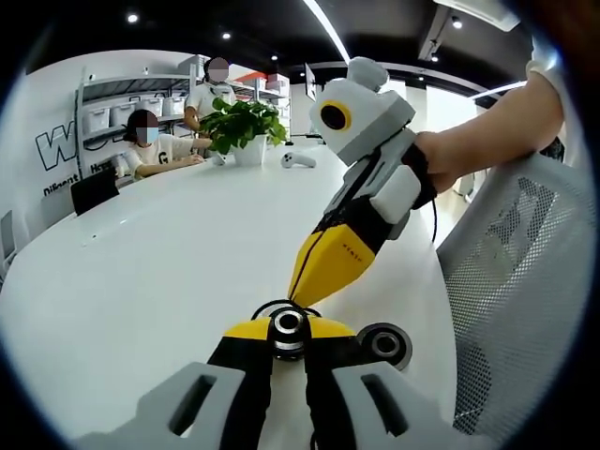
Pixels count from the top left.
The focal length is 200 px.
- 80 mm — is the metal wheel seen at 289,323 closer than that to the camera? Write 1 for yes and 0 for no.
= 0
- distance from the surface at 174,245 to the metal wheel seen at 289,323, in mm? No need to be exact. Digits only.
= 211
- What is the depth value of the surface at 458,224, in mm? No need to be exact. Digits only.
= 204
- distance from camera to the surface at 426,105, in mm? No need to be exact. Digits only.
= 3766
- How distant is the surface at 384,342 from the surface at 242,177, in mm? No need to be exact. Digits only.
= 586
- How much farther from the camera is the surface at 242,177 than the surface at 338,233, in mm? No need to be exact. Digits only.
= 495
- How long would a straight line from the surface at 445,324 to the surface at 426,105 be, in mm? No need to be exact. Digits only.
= 6081
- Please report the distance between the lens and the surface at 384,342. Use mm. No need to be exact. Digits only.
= 104
